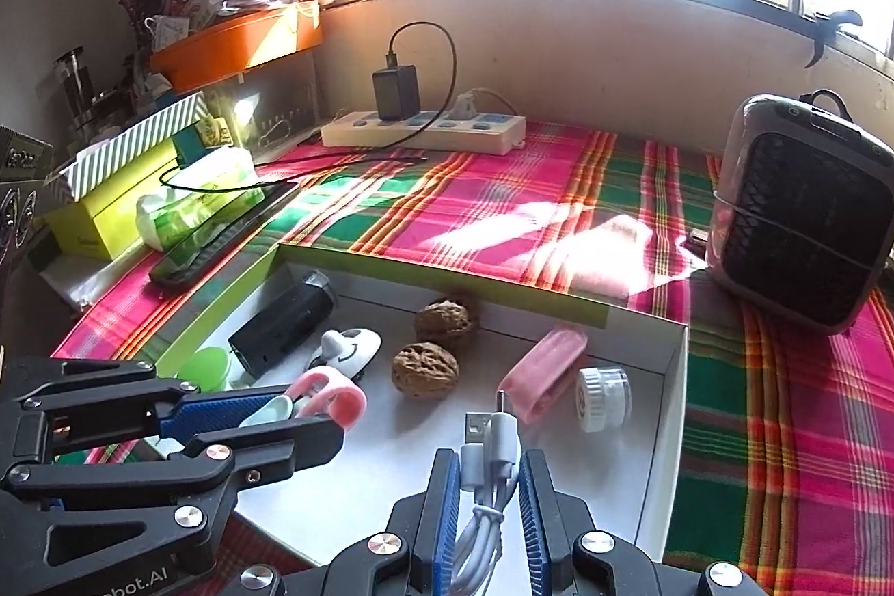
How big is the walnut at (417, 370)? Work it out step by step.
Real size ≈ 2.9 cm
Endpoints: (391, 370), (458, 370)
Apparent size = 458 - 391 = 67 px
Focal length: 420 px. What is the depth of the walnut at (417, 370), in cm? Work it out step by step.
Depth = focal length × real size / apparent size = 420 × 2.9 / 67 = 18.2 cm
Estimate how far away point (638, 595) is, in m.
0.062
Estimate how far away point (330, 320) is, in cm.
23.3
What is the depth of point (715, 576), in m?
0.063
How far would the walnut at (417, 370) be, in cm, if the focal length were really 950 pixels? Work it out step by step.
Depth = focal length × real size / apparent size = 950 × 2.9 / 67 = 41.1 cm
